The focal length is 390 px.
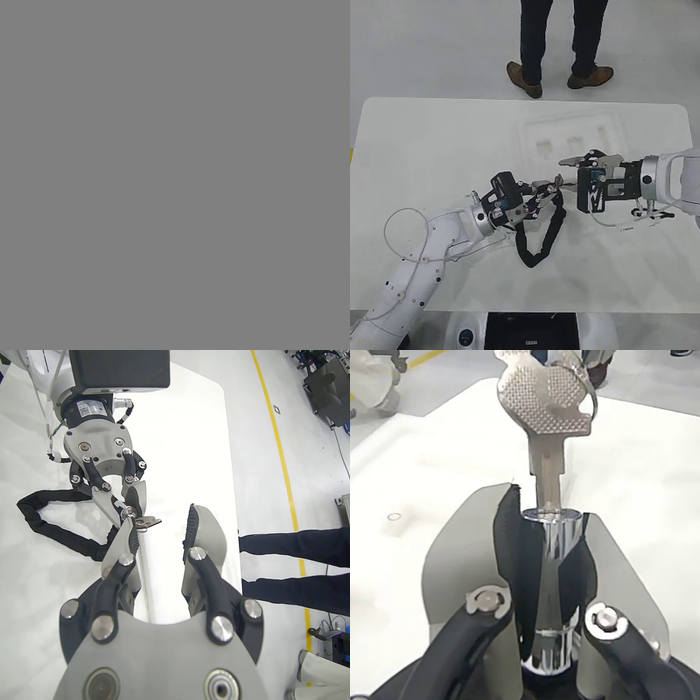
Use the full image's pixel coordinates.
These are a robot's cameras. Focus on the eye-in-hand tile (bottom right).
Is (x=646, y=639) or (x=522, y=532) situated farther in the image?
(x=522, y=532)

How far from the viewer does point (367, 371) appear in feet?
5.88

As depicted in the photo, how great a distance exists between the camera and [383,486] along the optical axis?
352mm

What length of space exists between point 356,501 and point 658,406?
180.1 cm

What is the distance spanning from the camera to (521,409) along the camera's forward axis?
0.336 feet

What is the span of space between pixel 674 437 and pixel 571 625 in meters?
0.42

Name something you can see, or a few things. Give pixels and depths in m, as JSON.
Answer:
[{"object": "lock", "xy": [554, 581], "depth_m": 0.104}, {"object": "key", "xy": [547, 393], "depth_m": 0.102}]

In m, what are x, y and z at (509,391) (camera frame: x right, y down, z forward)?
(-0.004, -0.036, 0.102)

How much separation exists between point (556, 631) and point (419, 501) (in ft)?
0.83

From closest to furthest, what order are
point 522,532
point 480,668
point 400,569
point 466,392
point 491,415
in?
1. point 480,668
2. point 522,532
3. point 400,569
4. point 491,415
5. point 466,392

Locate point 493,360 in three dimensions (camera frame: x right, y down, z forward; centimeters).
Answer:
(-20.1, -105.5, 246.2)

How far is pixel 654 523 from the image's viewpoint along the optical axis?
1.156 ft

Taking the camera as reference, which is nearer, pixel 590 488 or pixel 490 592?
pixel 490 592

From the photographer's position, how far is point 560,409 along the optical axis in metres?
0.10

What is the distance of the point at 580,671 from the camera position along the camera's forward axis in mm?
86

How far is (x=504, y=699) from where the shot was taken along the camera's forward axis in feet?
0.31

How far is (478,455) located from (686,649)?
255 millimetres

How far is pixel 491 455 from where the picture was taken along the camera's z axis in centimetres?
38.2
